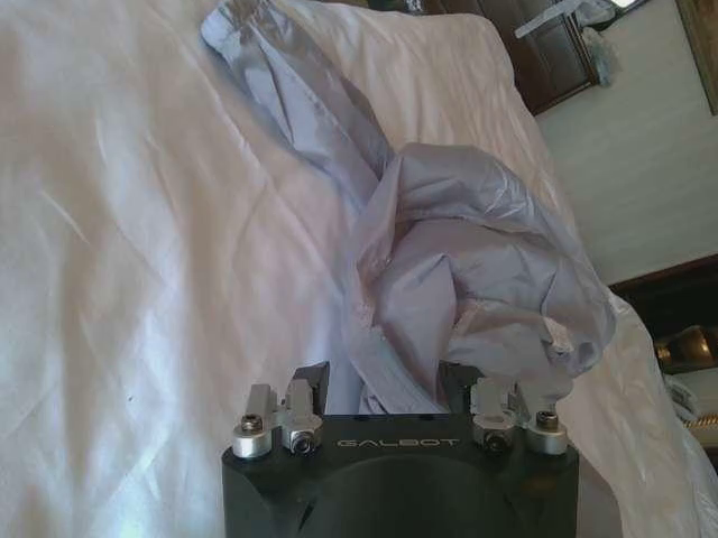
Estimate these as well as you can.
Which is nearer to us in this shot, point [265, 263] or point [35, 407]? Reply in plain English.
Of point [265, 263] and point [35, 407], nearest the camera position is point [35, 407].

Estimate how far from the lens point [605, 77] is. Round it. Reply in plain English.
Looking through the camera, point [605, 77] is about 2.6 meters away.

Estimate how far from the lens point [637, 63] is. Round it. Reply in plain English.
Looking through the camera, point [637, 63] is about 2.9 meters away.

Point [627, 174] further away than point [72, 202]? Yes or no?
yes

